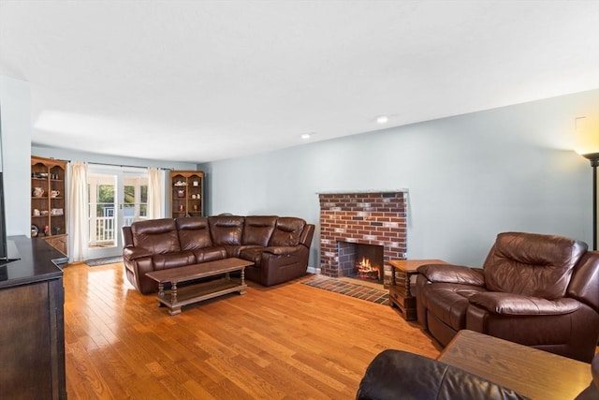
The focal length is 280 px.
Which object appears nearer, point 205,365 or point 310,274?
point 205,365

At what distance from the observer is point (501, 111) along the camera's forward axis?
3057 mm

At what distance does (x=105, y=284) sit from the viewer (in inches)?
163

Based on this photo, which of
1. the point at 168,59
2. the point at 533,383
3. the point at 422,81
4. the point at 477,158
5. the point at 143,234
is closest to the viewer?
the point at 533,383

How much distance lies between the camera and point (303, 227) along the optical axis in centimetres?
463

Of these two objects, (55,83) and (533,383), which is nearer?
(533,383)

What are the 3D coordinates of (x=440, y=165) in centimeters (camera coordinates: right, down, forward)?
(176, -43, 349)

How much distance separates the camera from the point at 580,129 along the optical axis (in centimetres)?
252

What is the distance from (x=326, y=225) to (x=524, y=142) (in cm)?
276

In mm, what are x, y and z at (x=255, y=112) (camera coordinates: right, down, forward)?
(-512, -1002, 3217)

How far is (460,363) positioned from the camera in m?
1.15

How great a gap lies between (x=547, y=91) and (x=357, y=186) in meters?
2.34

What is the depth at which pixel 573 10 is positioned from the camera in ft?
4.95

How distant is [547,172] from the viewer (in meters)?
2.80

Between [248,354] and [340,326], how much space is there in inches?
37.1

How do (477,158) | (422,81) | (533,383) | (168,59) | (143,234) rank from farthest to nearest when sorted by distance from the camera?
1. (143,234)
2. (477,158)
3. (422,81)
4. (168,59)
5. (533,383)

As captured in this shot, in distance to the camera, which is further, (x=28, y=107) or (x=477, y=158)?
(x=477, y=158)

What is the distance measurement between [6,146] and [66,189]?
155 inches

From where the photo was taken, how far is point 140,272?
3.66m

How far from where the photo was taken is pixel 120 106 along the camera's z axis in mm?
2975

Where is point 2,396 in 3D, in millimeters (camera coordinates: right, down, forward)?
(-1222, 808, 1149)

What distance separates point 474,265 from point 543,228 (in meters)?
0.75

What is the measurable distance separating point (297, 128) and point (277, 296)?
2284 millimetres
